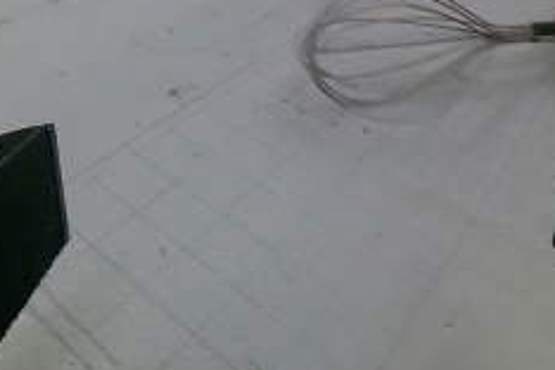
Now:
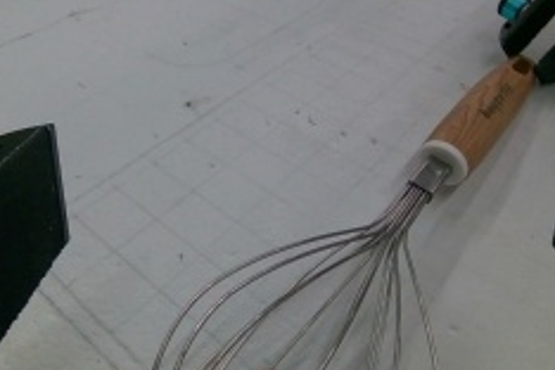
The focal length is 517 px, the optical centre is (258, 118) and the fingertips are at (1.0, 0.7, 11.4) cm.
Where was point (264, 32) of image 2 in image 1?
[252, 18]
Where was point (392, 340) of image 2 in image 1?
[384, 338]
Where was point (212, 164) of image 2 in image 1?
[196, 155]
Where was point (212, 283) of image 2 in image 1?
[195, 279]
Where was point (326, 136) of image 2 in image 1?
[315, 125]
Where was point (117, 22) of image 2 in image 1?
[99, 7]
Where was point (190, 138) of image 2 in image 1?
[174, 127]
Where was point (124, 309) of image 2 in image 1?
[101, 308]
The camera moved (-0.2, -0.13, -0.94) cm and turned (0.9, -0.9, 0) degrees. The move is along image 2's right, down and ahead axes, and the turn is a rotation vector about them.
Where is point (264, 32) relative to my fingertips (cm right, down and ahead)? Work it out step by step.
Same point in image 1: (252, 18)
Lens distortion: small
Corrected for the turn = (252, 18) rotated by (-0.9, 0.9, 0) degrees = (260, 26)
Disparity in y = 26 - 32 = -6 px, too small to triangulate
Depth ~ 31.2 cm
Right of the camera = (x - centre x) * depth / focal length = (264 - 258) * 31.2 / 517 = 0.4 cm
Down from the camera = (y - centre y) * depth / focal length = (32 - 118) * 31.2 / 517 = -5.2 cm
From the fingertips = (right, down, depth) - fingertips = (0.4, -5.2, 31.2) - (1.0, 0.7, 11.4) = (-0.6, -5.9, 19.8) cm
Between the fingers? no
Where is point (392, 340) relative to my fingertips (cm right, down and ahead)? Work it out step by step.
Same point in image 1: (384, 338)
Lens distortion: small
Corrected for the turn = (384, 338) rotated by (-0.9, 0.9, 0) degrees = (394, 349)
Disparity in y = 349 - 340 = 9 px, too small to triangulate
Depth ~ 16.0 cm
Right of the camera = (x - centre x) * depth / focal length = (392 - 258) * 16.0 / 517 = 4.1 cm
Down from the camera = (y - centre y) * depth / focal length = (340 - 118) * 16.0 / 517 = 6.9 cm
From the fingertips = (right, down, depth) - fingertips = (4.1, 6.9, 16.0) - (1.0, 0.7, 11.4) = (3.1, 6.2, 4.6) cm
Between the fingers? no
